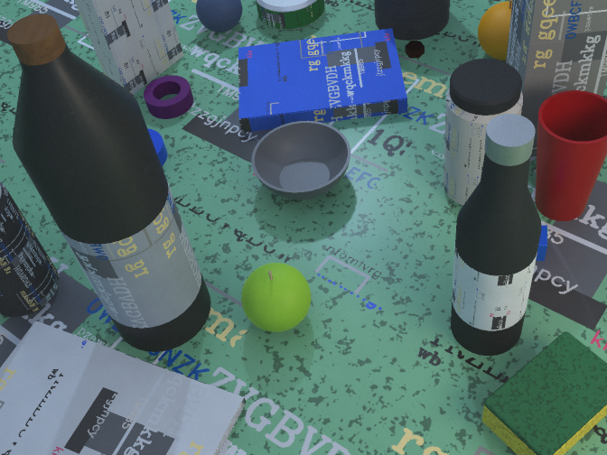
<question>Does the nut at (415, 49) appear closer to the camera than the point at (589, 369) in this picture?
A: No
B: Yes</question>
<answer>A</answer>
<question>How much is the distance from the point at (156, 98) to the bottle at (496, 243)?
A: 0.18 m
B: 0.48 m
C: 0.29 m
D: 0.78 m</question>
<answer>B</answer>
<question>What's the distance to the bottle at (496, 243) from the camera position?
A: 1.00 m
B: 1.88 m
C: 0.53 m</question>
<answer>C</answer>
<question>How far into the scene is the point at (359, 32), counting from the camera?
A: 0.90 m
B: 0.61 m</question>
<answer>A</answer>
<question>What's the camera's distance to the point at (416, 4)?
A: 1.23 m
B: 0.87 m</question>
<answer>B</answer>
